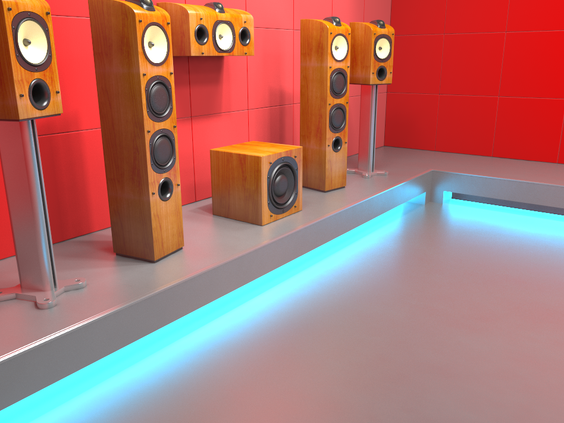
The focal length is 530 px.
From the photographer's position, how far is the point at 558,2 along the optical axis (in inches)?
156

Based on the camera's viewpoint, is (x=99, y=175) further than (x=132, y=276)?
Yes

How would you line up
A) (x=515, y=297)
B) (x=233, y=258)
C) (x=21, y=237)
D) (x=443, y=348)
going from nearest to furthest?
(x=21, y=237) < (x=443, y=348) < (x=233, y=258) < (x=515, y=297)

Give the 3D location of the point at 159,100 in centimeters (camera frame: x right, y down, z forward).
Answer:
(-49, -44, 209)

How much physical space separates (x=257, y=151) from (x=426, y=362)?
52.3 inches

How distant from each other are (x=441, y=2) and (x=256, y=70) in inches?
79.9

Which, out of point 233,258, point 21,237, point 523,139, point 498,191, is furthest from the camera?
point 523,139

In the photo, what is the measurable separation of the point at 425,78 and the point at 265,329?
130 inches

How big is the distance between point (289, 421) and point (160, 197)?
3.41 feet

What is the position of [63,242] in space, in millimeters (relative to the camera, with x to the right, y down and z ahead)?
(-1022, 145, 2456)

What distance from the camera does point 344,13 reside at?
4.11 m

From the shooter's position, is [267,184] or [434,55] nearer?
[267,184]

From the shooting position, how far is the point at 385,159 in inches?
173

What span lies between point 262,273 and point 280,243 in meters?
0.18

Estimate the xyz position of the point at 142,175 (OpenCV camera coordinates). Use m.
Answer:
(-0.56, -0.14, 2.10)

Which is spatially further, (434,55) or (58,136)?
(434,55)

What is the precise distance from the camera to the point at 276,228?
2.65 meters

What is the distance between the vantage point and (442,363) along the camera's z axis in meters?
1.92

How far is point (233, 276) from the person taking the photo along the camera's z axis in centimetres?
228

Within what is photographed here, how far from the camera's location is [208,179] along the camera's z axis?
3190 millimetres

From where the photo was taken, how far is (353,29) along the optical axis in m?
3.61

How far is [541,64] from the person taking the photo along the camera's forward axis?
4112mm

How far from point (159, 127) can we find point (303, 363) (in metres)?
1.08
